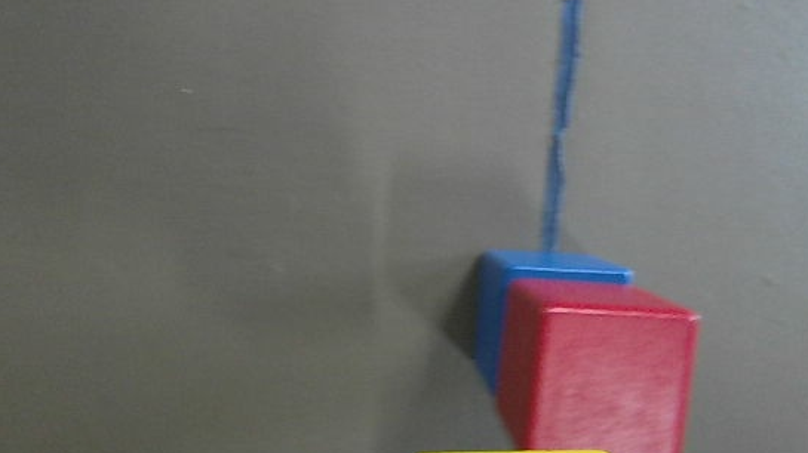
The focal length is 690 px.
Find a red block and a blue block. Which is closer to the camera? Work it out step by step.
Red block: at (598, 357), depth ~ 20.3 cm
Blue block: at (503, 265), depth ~ 25.7 cm
Depths: 20.3 < 25.7
Closer: red block
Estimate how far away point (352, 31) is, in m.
0.284
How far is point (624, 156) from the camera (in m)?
0.306
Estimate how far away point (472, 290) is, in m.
0.299
